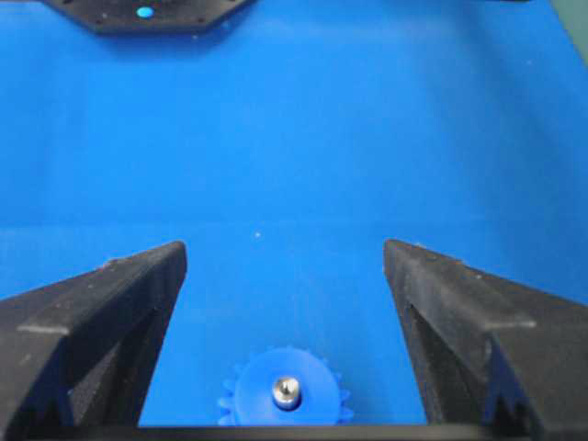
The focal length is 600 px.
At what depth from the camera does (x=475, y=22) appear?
21.56 inches

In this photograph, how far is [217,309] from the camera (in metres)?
0.357

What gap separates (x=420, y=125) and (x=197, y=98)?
0.176 m

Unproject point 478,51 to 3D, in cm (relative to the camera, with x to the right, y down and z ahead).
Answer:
(16.5, -15.5, 52.2)

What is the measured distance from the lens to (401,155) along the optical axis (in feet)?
1.465

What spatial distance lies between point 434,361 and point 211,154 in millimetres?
331

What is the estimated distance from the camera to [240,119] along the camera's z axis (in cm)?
46.0

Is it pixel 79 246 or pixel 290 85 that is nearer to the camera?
pixel 79 246

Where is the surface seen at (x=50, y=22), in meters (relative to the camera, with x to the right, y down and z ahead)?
(-0.205, -0.177, 0.510)

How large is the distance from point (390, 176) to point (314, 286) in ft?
0.366

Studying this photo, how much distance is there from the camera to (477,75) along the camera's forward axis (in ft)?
1.655

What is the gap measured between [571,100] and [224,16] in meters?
0.298

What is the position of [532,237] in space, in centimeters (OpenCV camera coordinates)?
(16.4, 0.6, 40.5)

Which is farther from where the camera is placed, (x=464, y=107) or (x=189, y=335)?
(x=464, y=107)

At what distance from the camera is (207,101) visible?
1.545ft

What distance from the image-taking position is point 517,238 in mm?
404

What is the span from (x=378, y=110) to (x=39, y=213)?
0.262 metres

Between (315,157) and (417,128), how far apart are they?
0.088 meters

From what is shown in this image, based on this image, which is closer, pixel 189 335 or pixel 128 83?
pixel 189 335

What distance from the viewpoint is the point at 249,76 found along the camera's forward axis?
0.490m

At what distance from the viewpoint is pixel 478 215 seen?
414mm
